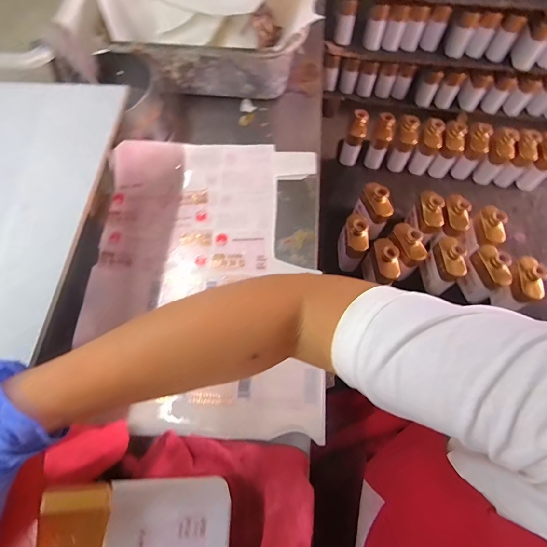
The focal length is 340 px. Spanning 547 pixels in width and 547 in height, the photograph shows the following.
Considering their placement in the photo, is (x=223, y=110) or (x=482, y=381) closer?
(x=482, y=381)

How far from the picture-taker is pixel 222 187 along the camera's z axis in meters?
0.498

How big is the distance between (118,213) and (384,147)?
847 mm

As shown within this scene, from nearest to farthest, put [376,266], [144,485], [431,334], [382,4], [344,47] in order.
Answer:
[431,334] → [144,485] → [376,266] → [382,4] → [344,47]

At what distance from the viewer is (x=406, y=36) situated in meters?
1.102

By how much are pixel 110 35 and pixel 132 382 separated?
1.783 ft

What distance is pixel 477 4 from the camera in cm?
99.7

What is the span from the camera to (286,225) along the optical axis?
0.466 meters

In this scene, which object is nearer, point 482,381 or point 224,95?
point 482,381

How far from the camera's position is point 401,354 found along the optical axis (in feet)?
0.615

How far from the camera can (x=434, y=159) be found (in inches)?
41.55

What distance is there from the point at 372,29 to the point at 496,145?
0.528 metres

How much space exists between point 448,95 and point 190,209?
3.811 feet

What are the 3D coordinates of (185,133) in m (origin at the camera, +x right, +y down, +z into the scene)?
(-0.141, -0.225, 0.554)

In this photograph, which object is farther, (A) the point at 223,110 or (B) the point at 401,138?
(B) the point at 401,138

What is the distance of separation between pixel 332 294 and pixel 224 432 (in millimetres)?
227

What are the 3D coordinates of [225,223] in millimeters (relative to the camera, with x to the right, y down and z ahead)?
(-66, -69, 474)

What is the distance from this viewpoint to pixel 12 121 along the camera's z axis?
588 millimetres

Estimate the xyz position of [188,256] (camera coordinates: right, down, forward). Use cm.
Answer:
(-11.2, -2.3, 45.4)

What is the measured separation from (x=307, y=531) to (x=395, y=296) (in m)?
0.224

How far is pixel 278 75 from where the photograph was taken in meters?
0.518

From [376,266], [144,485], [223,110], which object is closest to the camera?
[144,485]

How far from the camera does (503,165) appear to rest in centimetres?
103.6
